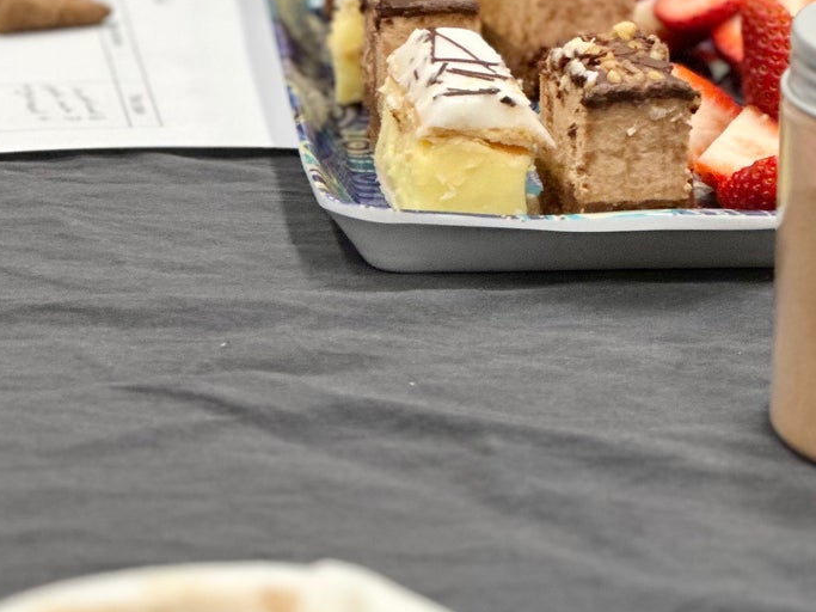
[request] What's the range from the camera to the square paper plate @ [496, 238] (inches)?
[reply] 39.7 inches.
